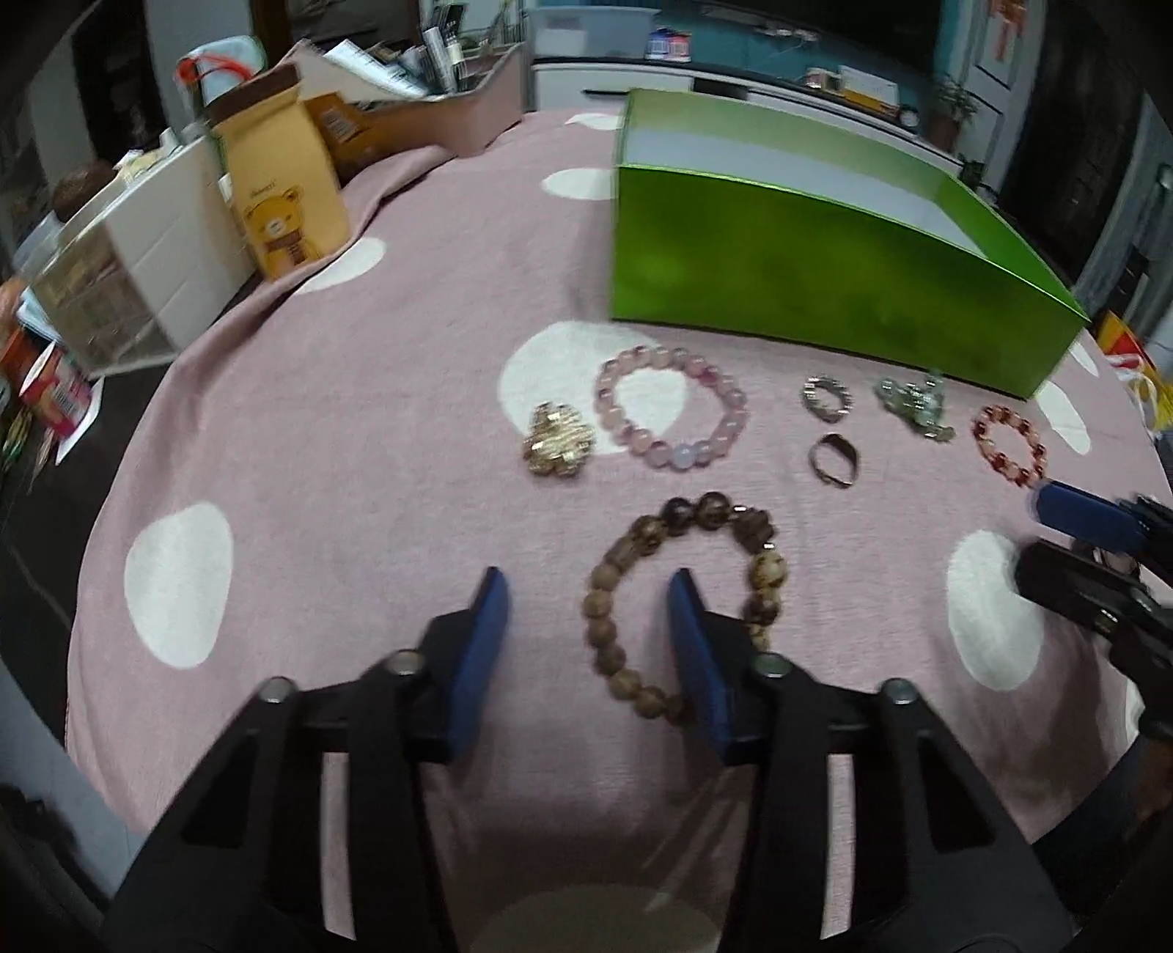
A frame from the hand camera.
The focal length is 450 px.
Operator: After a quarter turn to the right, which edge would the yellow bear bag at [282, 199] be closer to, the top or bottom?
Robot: top
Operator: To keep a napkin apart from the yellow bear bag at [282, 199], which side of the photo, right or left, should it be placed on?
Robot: right
